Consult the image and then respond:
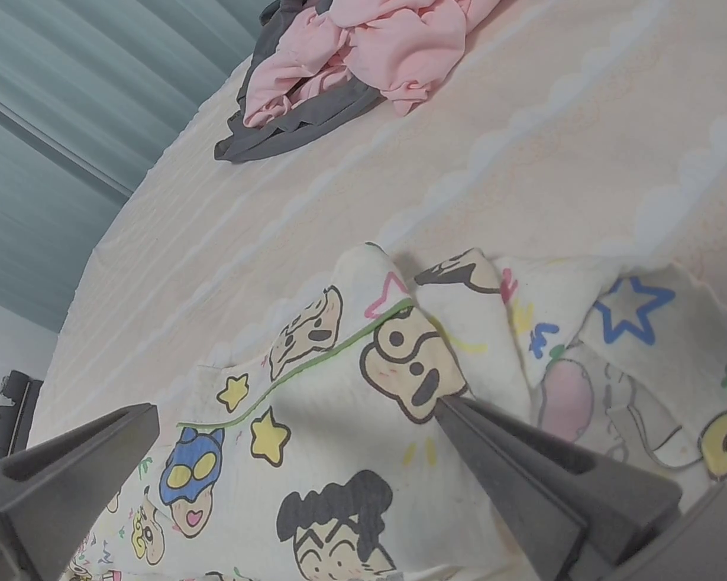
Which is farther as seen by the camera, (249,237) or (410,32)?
(249,237)

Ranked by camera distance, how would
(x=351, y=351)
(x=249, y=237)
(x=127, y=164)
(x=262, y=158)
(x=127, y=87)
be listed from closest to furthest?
1. (x=351, y=351)
2. (x=249, y=237)
3. (x=262, y=158)
4. (x=127, y=87)
5. (x=127, y=164)

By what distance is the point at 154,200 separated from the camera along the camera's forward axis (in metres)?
0.603

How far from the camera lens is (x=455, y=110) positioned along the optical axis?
0.547ft

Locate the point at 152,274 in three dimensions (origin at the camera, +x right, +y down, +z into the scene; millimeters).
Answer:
(-283, -16, 350)

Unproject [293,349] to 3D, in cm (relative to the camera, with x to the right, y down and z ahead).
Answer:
(-3.0, 2.6, 13.1)

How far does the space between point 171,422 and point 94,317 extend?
0.508 meters

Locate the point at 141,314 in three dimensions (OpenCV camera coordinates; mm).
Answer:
(-269, 36, 312)

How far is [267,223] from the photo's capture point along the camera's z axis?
0.749 feet

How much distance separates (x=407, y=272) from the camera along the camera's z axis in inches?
5.62

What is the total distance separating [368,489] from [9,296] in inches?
105.37

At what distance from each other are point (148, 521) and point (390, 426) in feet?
0.488

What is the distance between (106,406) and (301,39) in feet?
1.513

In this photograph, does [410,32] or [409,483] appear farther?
[410,32]

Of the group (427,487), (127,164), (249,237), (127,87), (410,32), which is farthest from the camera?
(127,164)

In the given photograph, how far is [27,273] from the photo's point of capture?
3.955ft

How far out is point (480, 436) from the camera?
0.072 meters

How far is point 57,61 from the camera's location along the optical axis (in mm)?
650

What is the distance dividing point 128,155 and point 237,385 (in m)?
1.582

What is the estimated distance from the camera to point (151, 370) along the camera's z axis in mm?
237

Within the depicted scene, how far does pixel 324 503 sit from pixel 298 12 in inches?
15.95

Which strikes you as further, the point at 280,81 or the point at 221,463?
the point at 280,81

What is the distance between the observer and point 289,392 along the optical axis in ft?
0.391
